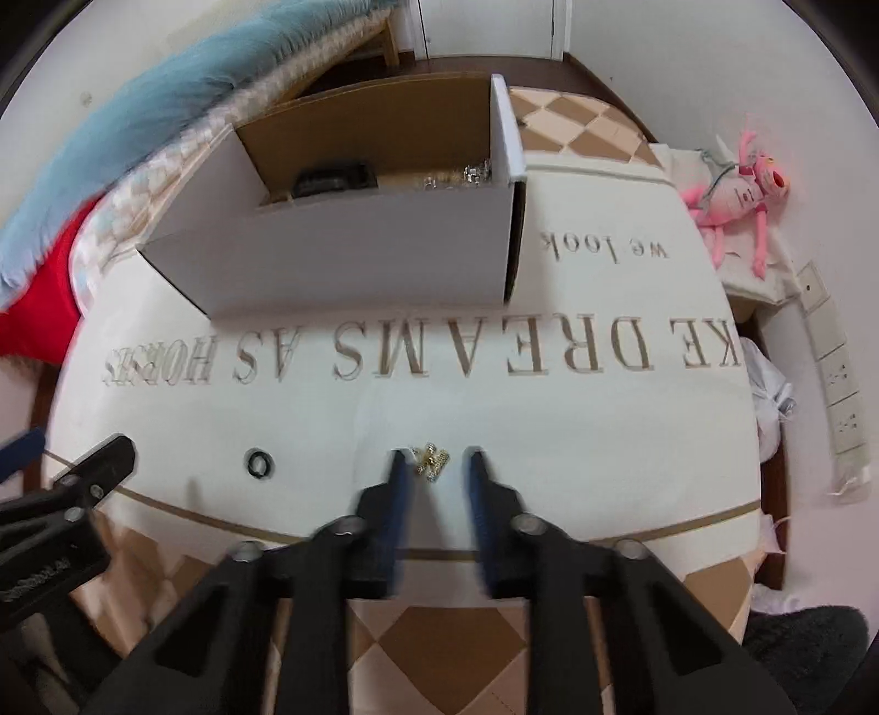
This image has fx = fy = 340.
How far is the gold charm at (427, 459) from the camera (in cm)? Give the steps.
Actual span ≈ 1.4 cm
Edge pixels: (413, 450), (442, 469)
Span in the image = √((442 − 413)² + (469 − 450)²) = 35 px
Distance from the camera = focal length × actual span / span in the image = 340 × 1.4 / 35 = 13.6 cm
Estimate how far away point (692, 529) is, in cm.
10.6
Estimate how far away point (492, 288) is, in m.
0.143
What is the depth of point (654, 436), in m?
0.124
